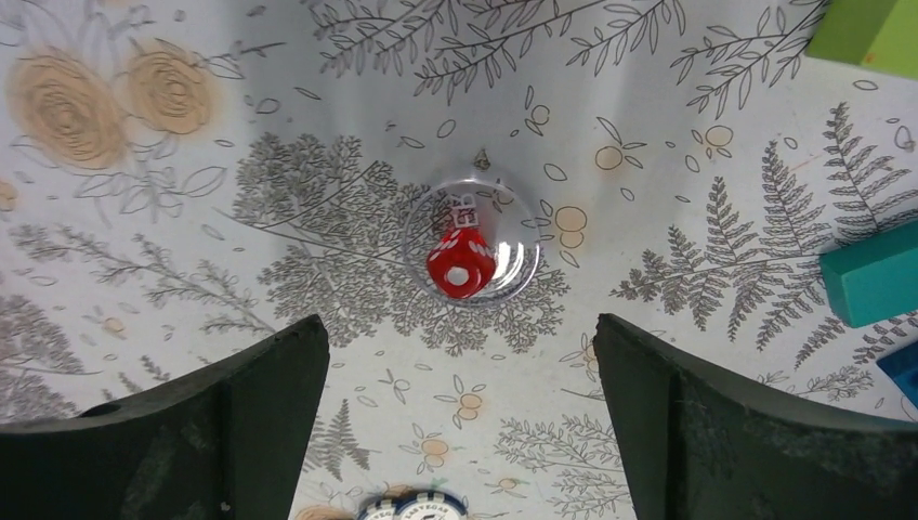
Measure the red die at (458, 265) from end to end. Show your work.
Actual size ≈ 2.1 cm
Edge pixels: (434, 282), (487, 245)
Size in the image = √((487 − 434)² + (282 − 245)²) = 65 px
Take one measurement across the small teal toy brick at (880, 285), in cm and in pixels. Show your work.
Actual size ≈ 2.7 cm
Edge pixels: (866, 240), (890, 316)
Size in the image = √((890 − 866)² + (316 − 240)²) = 80 px
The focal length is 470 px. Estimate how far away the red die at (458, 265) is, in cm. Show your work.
Depth = focal length × actual size / size in the image = 470 × 2.1 / 65 = 15.2 cm
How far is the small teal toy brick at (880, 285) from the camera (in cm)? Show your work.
Depth = focal length × actual size / size in the image = 470 × 2.7 / 80 = 15.9 cm
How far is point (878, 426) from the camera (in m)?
0.057
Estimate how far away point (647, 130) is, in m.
0.147
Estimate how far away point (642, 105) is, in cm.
14.3
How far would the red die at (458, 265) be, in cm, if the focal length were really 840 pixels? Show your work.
Depth = focal length × actual size / size in the image = 840 × 2.1 / 65 = 27.1 cm
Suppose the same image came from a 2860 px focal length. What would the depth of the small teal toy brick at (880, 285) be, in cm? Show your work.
Depth = focal length × actual size / size in the image = 2860 × 2.7 / 80 = 96.5 cm
